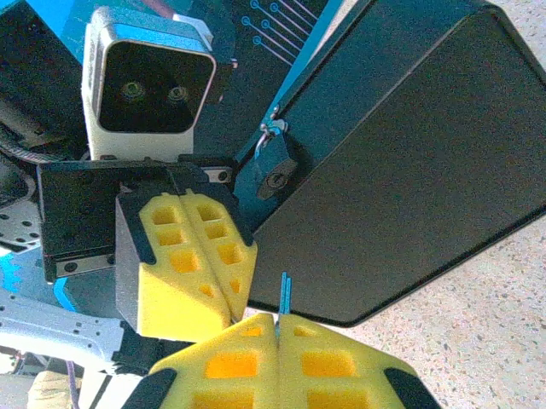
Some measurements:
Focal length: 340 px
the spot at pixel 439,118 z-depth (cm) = 16.0
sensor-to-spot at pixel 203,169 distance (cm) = 18.9
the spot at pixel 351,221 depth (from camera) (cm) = 20.9
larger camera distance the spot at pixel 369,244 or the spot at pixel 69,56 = spot at pixel 369,244
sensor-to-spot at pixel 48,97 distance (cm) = 18.1
